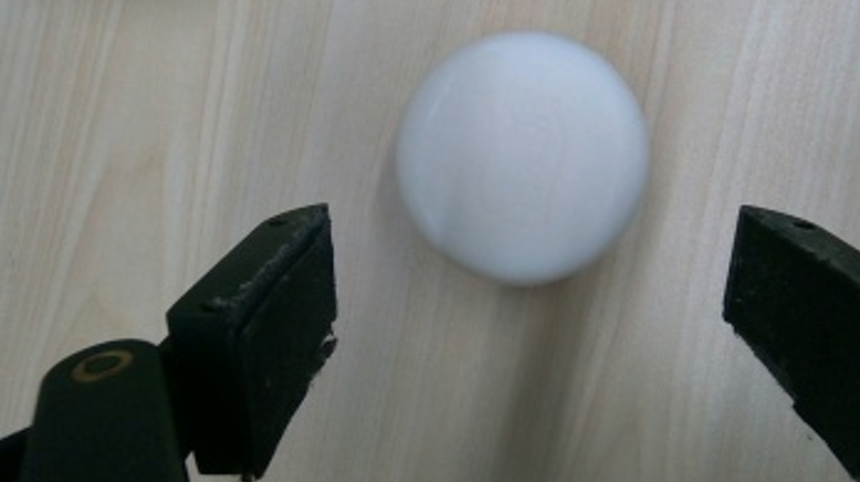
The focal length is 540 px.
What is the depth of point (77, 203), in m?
0.184
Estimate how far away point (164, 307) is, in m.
0.180
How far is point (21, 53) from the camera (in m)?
0.186
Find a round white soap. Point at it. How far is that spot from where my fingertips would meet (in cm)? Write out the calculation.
Where the fingertips would meet: at (530, 238), depth: about 11.4 cm
Round white soap: at (522, 142), depth: about 13.1 cm
Forward = object depth - fingertip depth = 13.1 - 11.4 = 1.7 cm
Right of the fingertips: about 0.0 cm
Down from the fingertips: about -2.2 cm
Straight-line distance = sqrt(forward^2 + right^2 + down^2) = sqrt(1.7^2 + 0.0^2 + (-2.2)^2) = 2.8 cm
